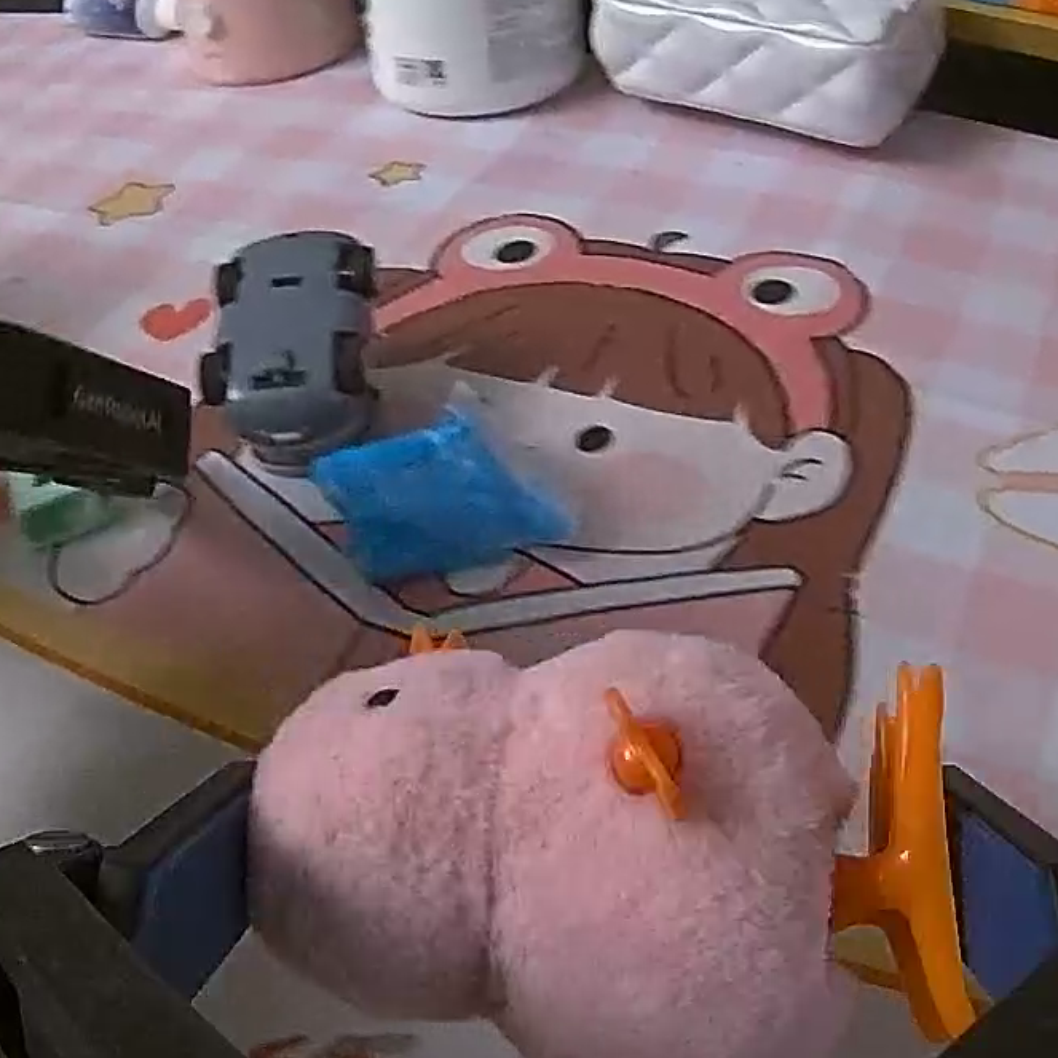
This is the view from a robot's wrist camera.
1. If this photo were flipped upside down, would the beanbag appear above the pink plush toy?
no
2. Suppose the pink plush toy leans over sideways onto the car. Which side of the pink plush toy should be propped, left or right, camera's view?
left
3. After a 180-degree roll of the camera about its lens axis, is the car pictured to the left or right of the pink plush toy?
right
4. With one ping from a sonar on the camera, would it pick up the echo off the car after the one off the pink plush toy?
yes
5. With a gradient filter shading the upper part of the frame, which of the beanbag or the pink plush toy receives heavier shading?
the beanbag
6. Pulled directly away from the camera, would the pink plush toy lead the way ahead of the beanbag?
no
